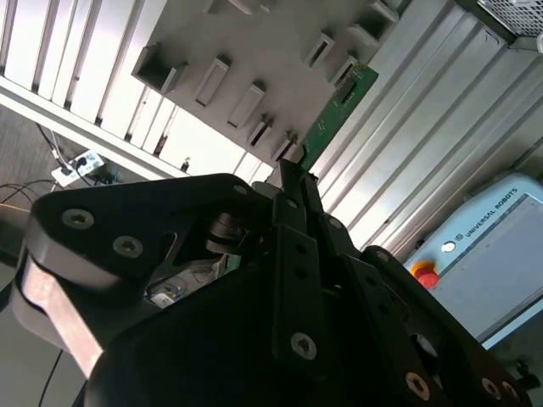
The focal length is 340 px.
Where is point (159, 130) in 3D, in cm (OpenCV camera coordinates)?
(-13.9, -8.9, 42.0)

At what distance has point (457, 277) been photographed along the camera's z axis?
18.49 inches

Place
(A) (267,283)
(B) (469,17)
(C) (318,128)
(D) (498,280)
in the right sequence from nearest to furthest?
(A) (267,283) < (C) (318,128) < (B) (469,17) < (D) (498,280)

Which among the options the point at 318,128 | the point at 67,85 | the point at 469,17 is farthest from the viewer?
the point at 67,85

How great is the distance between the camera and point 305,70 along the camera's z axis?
37.0 cm

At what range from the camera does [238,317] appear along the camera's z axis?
0.242ft

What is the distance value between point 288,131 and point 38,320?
350 mm

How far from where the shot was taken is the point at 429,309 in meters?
0.103

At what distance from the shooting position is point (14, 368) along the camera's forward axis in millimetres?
1376

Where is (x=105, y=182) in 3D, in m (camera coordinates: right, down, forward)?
(-0.668, -0.074, 1.358)

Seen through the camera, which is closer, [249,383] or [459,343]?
[249,383]

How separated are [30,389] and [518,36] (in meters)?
1.832

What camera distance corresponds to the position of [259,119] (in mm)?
396

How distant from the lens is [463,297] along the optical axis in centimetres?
48.9

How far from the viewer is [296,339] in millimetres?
66

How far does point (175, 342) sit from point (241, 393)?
1.5 cm

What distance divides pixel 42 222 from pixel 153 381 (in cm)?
4.1

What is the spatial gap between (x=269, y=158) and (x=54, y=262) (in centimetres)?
35.9

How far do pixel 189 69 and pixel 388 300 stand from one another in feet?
1.164

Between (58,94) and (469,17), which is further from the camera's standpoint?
(58,94)

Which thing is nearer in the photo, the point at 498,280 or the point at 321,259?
the point at 321,259

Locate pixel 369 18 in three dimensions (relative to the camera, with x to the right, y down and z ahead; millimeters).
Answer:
(100, -184, 336)

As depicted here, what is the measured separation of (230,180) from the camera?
120 millimetres
